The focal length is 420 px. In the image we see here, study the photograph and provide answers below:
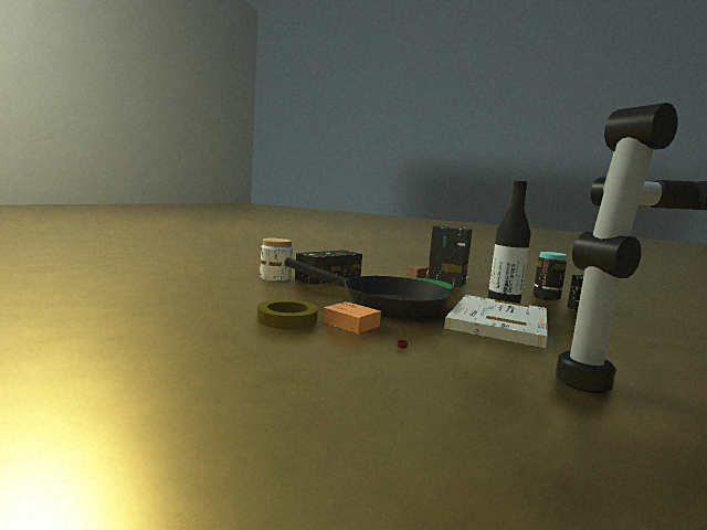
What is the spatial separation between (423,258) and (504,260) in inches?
30.21

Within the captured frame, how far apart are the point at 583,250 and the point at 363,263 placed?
3.200 ft

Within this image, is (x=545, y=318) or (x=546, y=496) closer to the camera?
(x=546, y=496)

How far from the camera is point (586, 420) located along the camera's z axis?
19.69 inches

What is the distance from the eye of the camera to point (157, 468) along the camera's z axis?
0.36 m

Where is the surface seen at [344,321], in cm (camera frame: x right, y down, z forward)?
(-1.7, 10.2, 75.9)

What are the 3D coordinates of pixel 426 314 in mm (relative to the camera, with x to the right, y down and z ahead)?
(151, 101, 869)

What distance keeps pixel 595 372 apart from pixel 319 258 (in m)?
0.70

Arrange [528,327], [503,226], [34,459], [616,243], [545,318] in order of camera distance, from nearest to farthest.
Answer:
[34,459] < [616,243] < [528,327] < [545,318] < [503,226]

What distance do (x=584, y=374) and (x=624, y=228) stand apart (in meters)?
0.20

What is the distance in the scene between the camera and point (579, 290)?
1036mm

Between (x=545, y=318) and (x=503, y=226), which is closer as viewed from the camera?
(x=545, y=318)

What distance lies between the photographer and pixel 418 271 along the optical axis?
1.30 metres

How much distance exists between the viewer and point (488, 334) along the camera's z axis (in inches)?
30.76

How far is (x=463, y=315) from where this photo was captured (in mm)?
833

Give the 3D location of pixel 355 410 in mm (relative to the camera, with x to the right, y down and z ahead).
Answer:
(2, 166, 481)

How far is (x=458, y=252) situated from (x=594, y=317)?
0.64 metres

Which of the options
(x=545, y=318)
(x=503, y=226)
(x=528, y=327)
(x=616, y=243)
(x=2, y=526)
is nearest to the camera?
(x=2, y=526)

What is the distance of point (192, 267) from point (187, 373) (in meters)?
0.72

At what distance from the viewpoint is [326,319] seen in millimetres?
784

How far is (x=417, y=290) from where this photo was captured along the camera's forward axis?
103.3 cm

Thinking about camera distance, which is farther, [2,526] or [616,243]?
[616,243]

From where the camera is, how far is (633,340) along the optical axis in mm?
835
